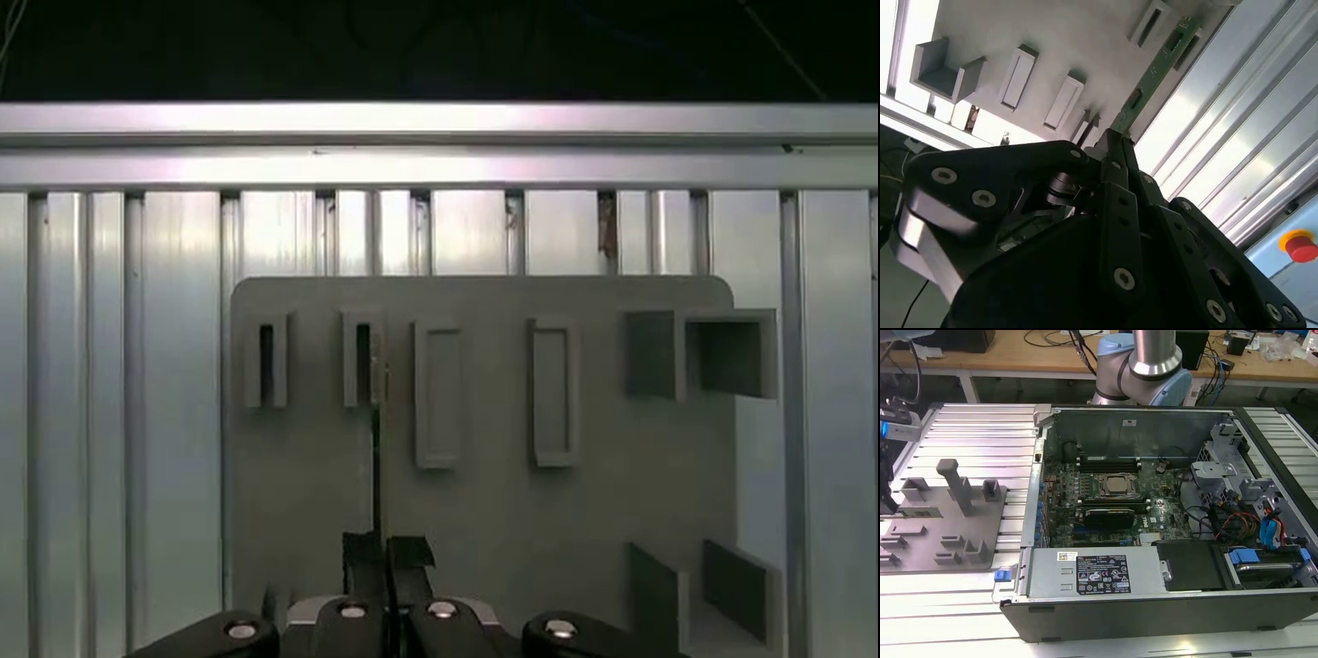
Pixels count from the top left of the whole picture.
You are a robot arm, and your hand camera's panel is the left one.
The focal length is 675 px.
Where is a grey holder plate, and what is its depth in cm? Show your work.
Position in the image: (563, 532)
Edges: (225, 470), (734, 470)
Apparent span = 734 − 225 = 509 px
Real span ≈ 21.0 cm
Distance = focal length × real span ÷ apparent span = 675 × 21.0 ÷ 509 = 27.8 cm
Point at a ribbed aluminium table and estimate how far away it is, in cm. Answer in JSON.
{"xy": [6, 399], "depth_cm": 27.4}
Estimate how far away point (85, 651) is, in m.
0.274
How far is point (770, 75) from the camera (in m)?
1.147
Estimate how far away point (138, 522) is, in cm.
27.6
